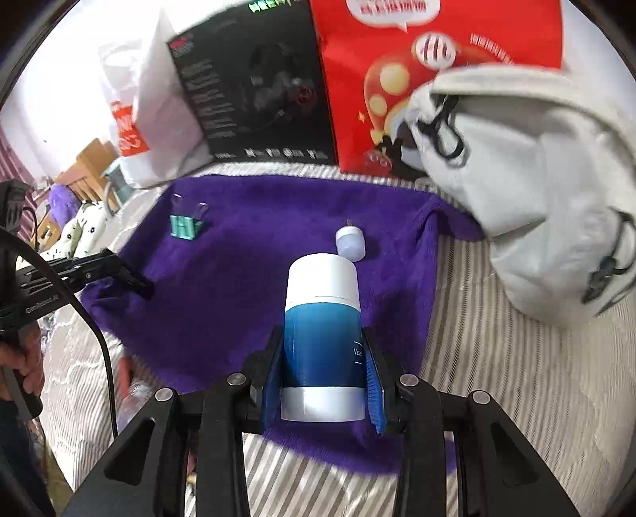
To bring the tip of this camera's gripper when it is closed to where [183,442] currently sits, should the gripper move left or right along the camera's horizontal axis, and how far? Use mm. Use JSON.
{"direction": "left", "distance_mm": 45}

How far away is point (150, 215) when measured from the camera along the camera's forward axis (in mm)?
257

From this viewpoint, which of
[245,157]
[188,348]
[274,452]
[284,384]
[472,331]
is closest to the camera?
[284,384]

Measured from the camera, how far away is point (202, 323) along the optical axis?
19.4cm

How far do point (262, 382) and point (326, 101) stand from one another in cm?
26.3

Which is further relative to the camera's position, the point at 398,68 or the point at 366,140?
the point at 366,140

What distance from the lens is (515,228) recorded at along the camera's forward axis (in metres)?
0.126

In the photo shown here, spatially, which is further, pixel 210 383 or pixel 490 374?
pixel 210 383

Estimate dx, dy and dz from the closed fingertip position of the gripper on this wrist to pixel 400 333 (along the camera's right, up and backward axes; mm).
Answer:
(54, -8, -35)

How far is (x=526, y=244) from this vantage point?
0.127 metres

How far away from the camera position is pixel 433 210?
0.176 meters

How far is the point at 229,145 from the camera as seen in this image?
0.313 meters

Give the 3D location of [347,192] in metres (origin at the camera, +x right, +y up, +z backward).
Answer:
(0.022, 0.071, -0.214)

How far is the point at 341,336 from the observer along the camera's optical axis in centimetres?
9.2

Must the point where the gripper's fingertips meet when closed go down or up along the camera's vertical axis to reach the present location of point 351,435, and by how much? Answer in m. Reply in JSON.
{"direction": "down", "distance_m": 0.067}

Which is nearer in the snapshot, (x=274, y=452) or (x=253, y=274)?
(x=274, y=452)

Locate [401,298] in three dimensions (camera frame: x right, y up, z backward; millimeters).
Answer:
(59, -21, -179)

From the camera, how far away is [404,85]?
156 mm

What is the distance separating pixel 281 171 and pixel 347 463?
321mm

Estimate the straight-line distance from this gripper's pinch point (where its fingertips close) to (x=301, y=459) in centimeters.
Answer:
9.4

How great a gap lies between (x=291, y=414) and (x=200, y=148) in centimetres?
40.2

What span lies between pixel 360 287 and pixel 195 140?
34.4 centimetres

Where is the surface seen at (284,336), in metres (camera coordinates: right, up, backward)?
(-0.017, -0.028, -0.101)

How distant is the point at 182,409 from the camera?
0.062 m

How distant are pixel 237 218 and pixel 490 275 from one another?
26.4 centimetres

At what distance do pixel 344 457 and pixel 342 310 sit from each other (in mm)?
81

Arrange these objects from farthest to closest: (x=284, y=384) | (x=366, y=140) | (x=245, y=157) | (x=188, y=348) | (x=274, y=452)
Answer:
(x=245, y=157), (x=366, y=140), (x=188, y=348), (x=274, y=452), (x=284, y=384)
